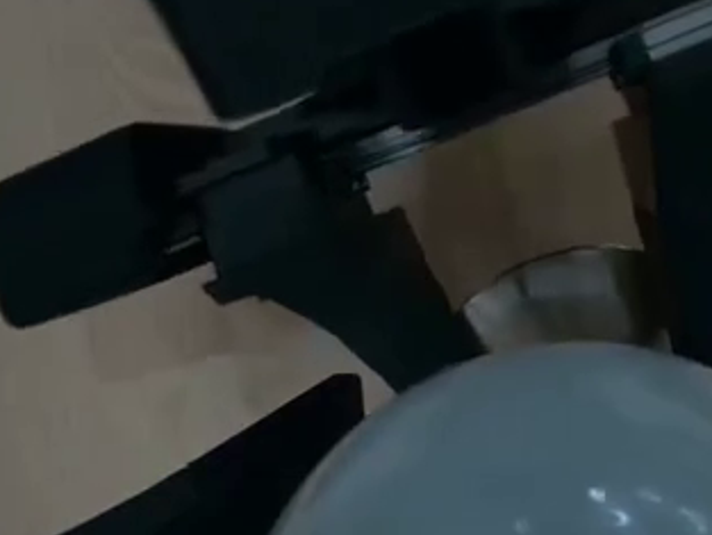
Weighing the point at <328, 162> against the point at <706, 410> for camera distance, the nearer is the point at <706, 410>.
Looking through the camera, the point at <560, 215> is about 0.193 m away.
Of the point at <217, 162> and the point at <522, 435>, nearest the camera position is the point at <522, 435>.
